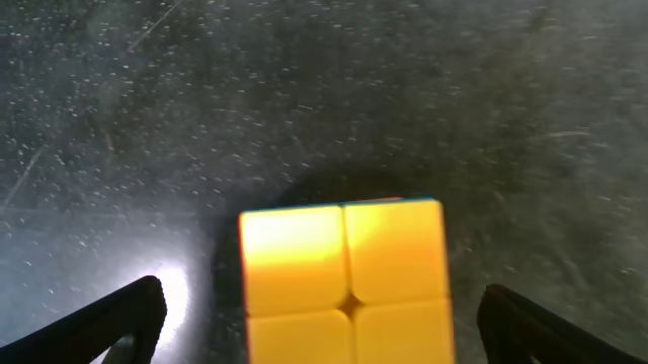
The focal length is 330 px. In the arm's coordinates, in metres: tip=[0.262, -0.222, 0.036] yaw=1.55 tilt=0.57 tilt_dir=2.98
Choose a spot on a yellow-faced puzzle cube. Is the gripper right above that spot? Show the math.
Yellow-faced puzzle cube: at (344, 273)
Going straight down, the gripper lands at: (323, 286)
Error right in the image: about 0.004 m
Error up in the image: about 0.007 m
Image right, in the arm's axes = (cos(yaw), sin(yaw)) = (cos(1.55), sin(1.55)) = (0.021, 1.000)
Image up, in the arm's axes = (-sin(yaw), cos(yaw)) = (-1.000, 0.021)
Move = error right * image right + error up * image up = 0.004 * (0.021, 1.000) + 0.007 * (-1.000, 0.021) = (-0.007, 0.004) m
Target = tip + move = (0.262, -0.222) + (-0.007, 0.004) = (0.255, -0.218) m
Distance to move = sqrt((-0.007)^2 + 0.004^2) = 0.008 m
Lined up (within 0.02 m)? 0.008 < 0.02, so yes
